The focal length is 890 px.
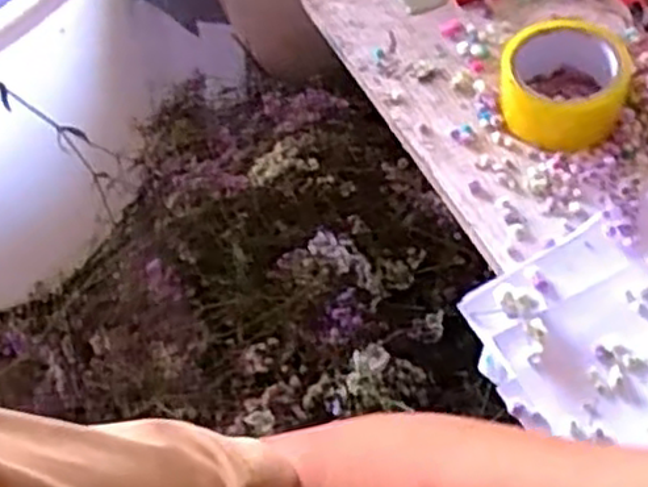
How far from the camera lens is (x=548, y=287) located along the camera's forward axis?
592 mm

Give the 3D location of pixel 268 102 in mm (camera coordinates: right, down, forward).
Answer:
(-75, -194, 1215)

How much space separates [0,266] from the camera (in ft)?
3.995

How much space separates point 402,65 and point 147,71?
70.1cm

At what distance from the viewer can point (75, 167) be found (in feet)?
3.571

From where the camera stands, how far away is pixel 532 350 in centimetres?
56.6

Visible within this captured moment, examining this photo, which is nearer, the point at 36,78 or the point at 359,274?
the point at 359,274

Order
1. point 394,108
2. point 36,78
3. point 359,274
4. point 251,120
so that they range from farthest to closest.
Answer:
point 251,120
point 36,78
point 359,274
point 394,108

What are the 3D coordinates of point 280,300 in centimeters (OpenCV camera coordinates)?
(-4.6, 6.1, 96.4)

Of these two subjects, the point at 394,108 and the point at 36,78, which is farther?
the point at 36,78

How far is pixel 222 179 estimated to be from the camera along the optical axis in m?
1.032

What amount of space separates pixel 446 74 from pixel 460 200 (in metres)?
0.140

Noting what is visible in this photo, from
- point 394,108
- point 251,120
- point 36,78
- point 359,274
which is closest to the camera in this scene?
point 394,108

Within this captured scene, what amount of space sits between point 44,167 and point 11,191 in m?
0.056

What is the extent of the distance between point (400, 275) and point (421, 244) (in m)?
0.043

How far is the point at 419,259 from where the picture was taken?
993 mm

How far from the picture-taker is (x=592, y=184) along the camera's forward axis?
0.643 meters

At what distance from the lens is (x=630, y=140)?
0.668 meters

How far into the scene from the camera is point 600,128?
0.659 meters

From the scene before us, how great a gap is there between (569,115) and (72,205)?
0.702m

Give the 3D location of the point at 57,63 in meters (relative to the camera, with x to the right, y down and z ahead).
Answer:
(-0.308, -0.209, 1.044)

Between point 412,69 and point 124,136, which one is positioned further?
point 124,136

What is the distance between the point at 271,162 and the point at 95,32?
11.36 inches
